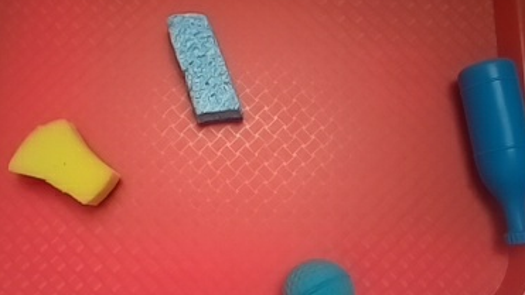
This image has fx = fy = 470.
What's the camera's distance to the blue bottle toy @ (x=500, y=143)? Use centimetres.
~26.0 centimetres
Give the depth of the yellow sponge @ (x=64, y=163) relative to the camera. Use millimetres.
~271 millimetres
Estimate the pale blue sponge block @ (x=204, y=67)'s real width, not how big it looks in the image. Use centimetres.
~2.6 centimetres
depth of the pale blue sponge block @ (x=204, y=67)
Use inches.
~11.2 inches
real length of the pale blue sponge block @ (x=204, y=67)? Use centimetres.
~7.0 centimetres
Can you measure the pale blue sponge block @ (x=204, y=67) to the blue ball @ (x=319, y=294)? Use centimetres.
~14.9 centimetres
